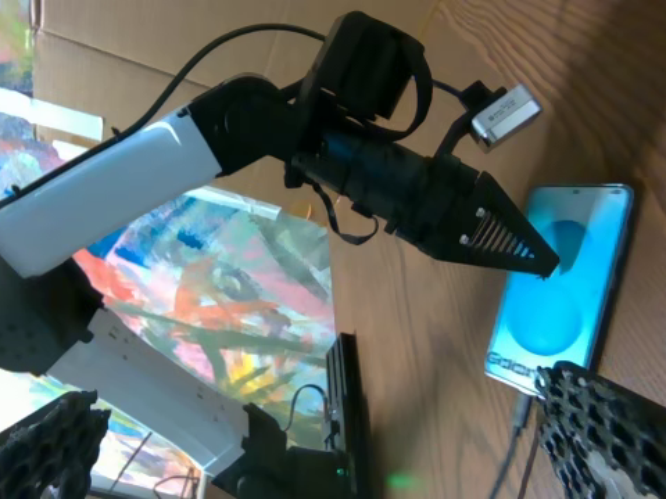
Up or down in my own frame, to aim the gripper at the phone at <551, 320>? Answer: down
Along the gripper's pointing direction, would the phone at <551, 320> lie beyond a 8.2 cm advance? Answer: yes
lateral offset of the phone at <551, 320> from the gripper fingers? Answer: right by 16.5 cm
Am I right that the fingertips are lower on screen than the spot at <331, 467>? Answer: no
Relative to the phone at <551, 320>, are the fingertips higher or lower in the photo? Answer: lower
